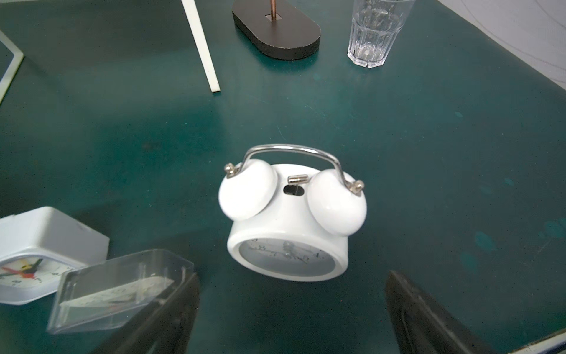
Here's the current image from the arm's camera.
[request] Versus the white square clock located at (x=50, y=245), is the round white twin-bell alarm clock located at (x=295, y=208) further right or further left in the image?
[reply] right
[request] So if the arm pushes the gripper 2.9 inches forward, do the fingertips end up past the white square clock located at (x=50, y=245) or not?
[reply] yep
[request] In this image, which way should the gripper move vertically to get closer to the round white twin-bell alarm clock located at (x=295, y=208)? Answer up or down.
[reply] up
